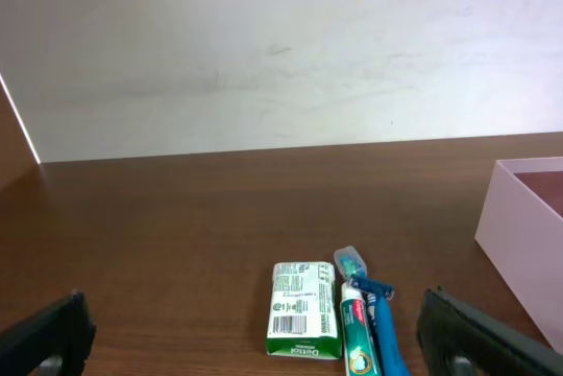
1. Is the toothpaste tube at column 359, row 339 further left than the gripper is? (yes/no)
No.
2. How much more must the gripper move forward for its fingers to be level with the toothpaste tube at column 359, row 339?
Something like 106 mm.
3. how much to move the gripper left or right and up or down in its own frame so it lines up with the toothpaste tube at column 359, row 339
Move 77 mm to the right and 140 mm down.
